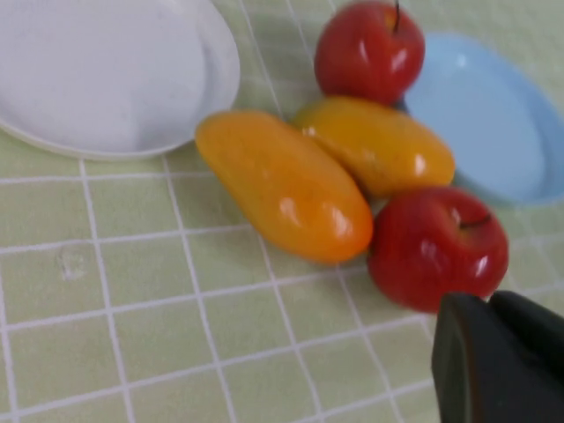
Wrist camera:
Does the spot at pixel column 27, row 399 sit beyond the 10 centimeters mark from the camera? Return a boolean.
True

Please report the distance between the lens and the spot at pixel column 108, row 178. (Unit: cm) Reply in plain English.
In this image, the depth of the spot at pixel column 108, row 178 is roughly 31.0 centimeters.

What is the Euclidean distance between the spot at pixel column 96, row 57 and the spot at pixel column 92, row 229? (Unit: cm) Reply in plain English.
The segment joining the spot at pixel column 96, row 57 and the spot at pixel column 92, row 229 has a length of 12.5 centimeters.

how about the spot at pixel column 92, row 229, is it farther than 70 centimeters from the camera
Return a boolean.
False

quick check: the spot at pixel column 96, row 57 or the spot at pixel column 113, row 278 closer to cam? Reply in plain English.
Of the spot at pixel column 96, row 57 and the spot at pixel column 113, row 278, the lower depth value goes to the spot at pixel column 113, row 278.

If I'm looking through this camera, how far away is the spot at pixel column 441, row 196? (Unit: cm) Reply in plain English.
Seen from the camera, the spot at pixel column 441, row 196 lies at a depth of 31.4 centimeters.

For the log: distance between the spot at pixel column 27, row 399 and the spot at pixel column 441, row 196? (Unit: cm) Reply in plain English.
The distance from the spot at pixel column 27, row 399 to the spot at pixel column 441, row 196 is 24.0 centimeters.

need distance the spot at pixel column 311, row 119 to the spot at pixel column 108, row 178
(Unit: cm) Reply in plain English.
The direct distance between the spot at pixel column 311, row 119 and the spot at pixel column 108, row 178 works out to 13.1 centimeters.

